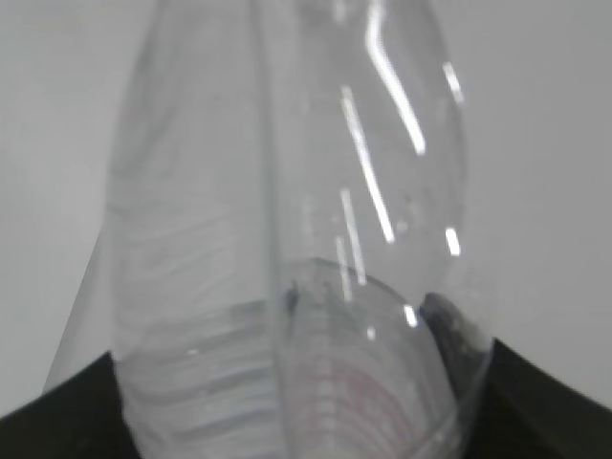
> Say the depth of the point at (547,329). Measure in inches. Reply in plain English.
The depth is 14.5 in.
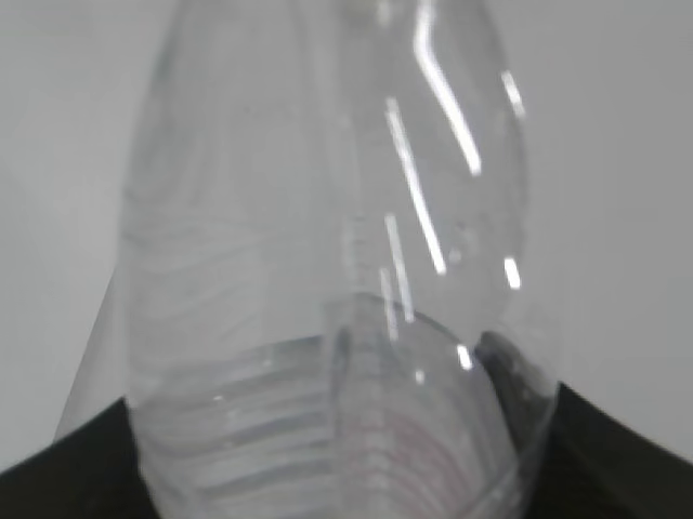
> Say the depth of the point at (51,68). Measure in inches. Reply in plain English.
The depth is 18.0 in.
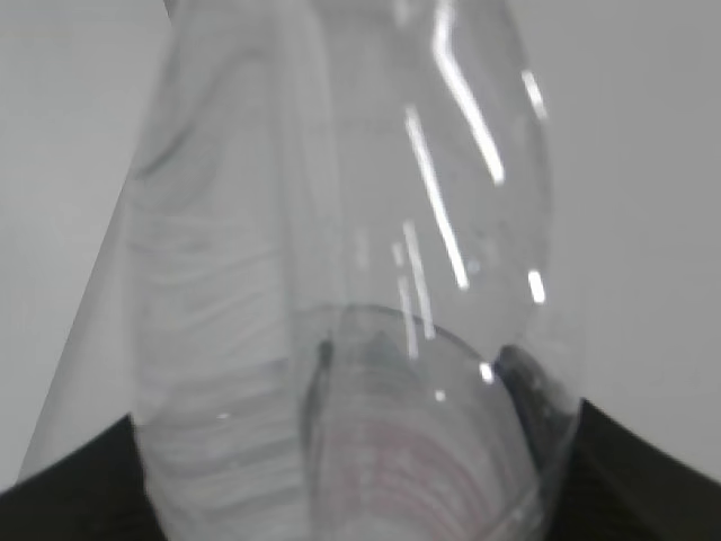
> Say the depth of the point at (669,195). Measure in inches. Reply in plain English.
The depth is 14.8 in.
